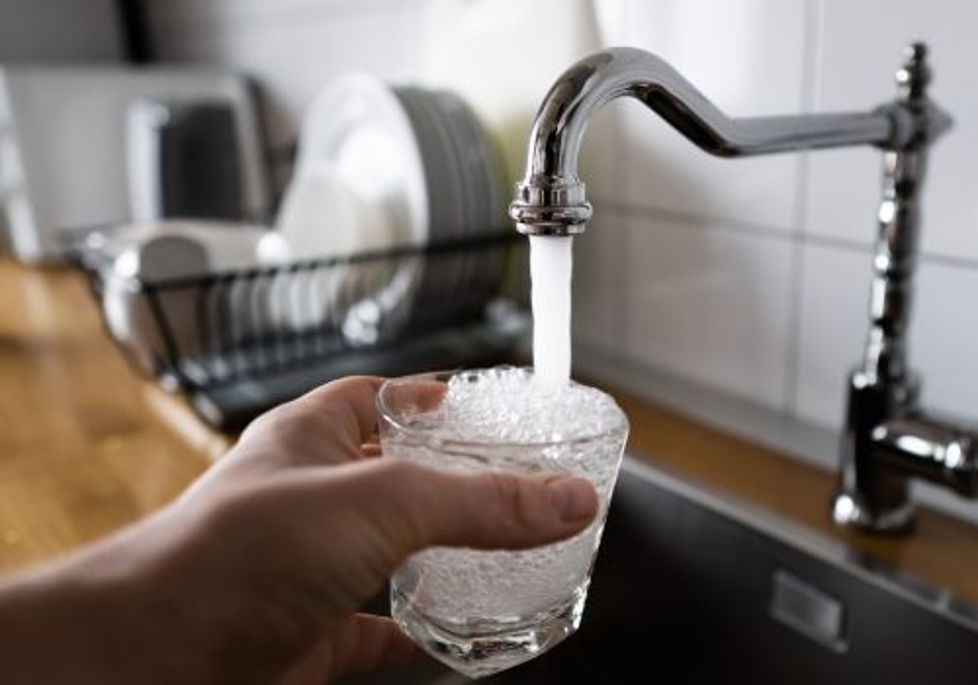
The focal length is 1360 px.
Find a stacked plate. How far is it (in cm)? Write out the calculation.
Pixel: (405, 196)
Edges: (372, 77), (423, 319)
Span in pixels = √((423 - 372)² + (319 - 77)²) = 247 px
Real span ≈ 22.2 cm
Depth = focal length · real span / span in pixels = 1360 · 22.2 / 247 = 122.2 cm
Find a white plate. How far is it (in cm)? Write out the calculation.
Pixel: (374, 177)
Edges: (349, 75), (401, 321)
Span in pixels = √((401 - 349)² + (321 - 75)²) = 251 px
Real span ≈ 23.1 cm
Depth = focal length · real span / span in pixels = 1360 · 23.1 / 251 = 125.2 cm
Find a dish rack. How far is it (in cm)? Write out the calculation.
Pixel: (315, 321)
Edges: (116, 341), (519, 298)
Span in pixels = √((519 - 116)² + (341 - 298)²) = 405 px
Real span ≈ 36.3 cm
Depth = focal length · real span / span in pixels = 1360 · 36.3 / 405 = 121.9 cm
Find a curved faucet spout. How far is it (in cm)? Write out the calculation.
Pixel: (691, 118)
Edges: (531, 141), (937, 110)
Span in pixels = √((937 - 531)² + (141 - 110)²) = 407 px
Real span ≈ 21.1 cm
Depth = focal length · real span / span in pixels = 1360 · 21.1 / 407 = 70.5 cm
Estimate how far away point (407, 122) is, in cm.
118.6
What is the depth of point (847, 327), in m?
1.001
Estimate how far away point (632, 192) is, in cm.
115.1
